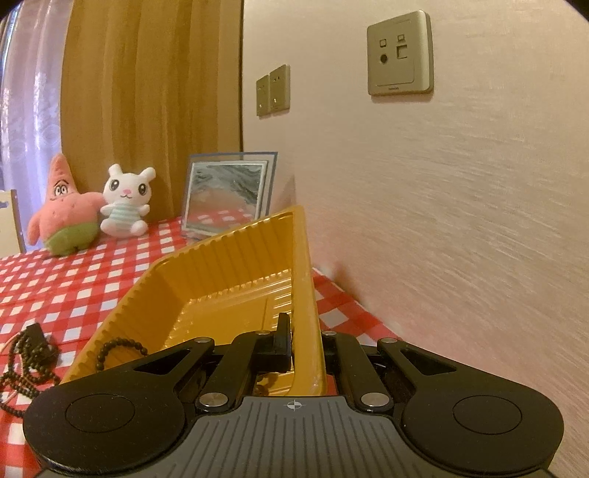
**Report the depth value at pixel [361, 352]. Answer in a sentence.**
Pixel [361, 352] sits 82 millimeters from the camera.

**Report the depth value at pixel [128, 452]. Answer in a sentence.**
Pixel [128, 452] sits 35 millimeters from the camera.

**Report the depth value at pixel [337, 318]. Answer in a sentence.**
Pixel [337, 318] sits 306 millimeters from the camera.

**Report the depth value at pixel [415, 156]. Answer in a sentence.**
Pixel [415, 156] sits 220 millimeters from the camera.

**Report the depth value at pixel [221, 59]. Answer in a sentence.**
Pixel [221, 59] sits 568 millimeters from the camera.

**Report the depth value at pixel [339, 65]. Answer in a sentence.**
Pixel [339, 65] sits 278 millimeters from the camera.

